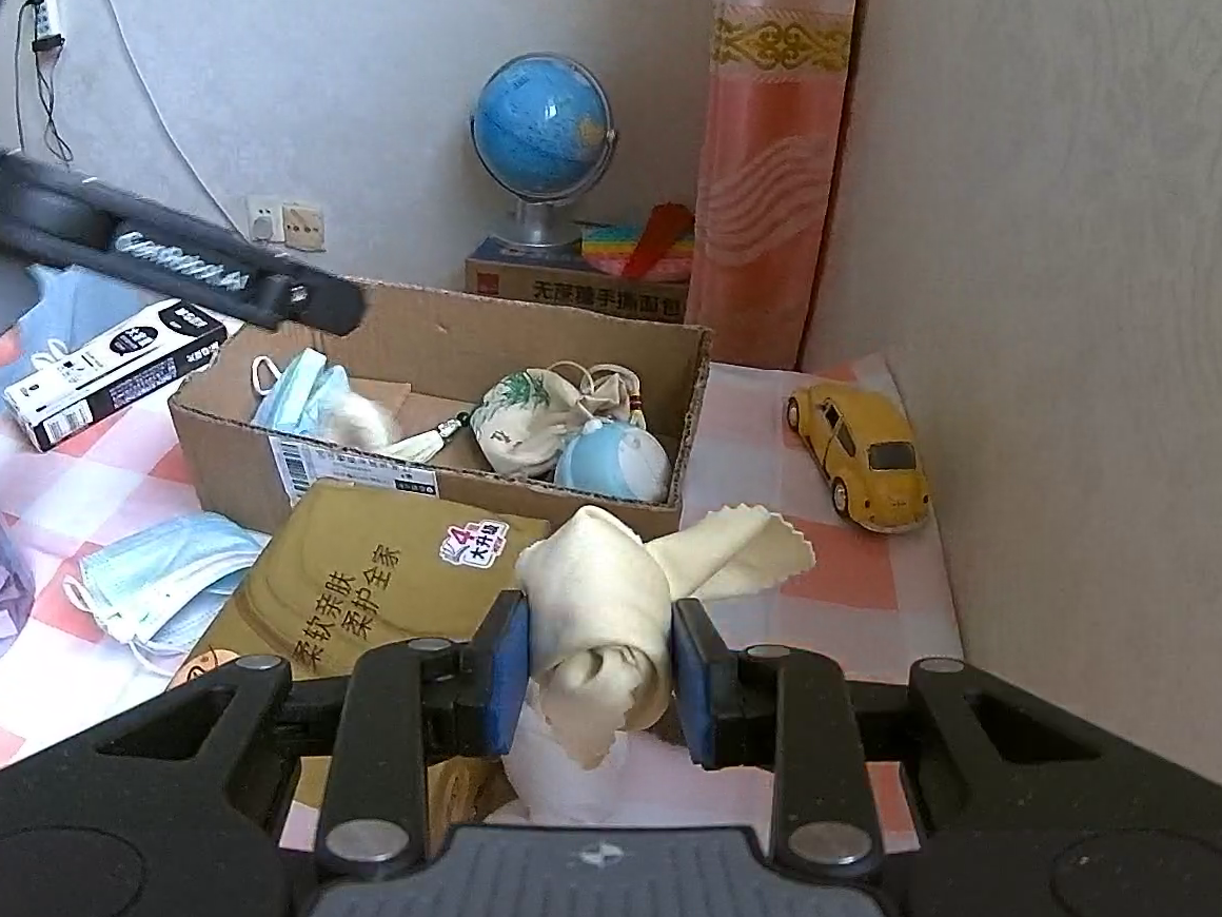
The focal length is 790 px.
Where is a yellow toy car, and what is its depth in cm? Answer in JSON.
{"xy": [859, 434], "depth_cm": 37.6}
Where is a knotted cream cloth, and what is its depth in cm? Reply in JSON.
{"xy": [602, 591], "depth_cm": 12.8}
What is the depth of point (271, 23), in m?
1.135
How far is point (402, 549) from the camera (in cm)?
25.6
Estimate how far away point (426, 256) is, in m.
1.347
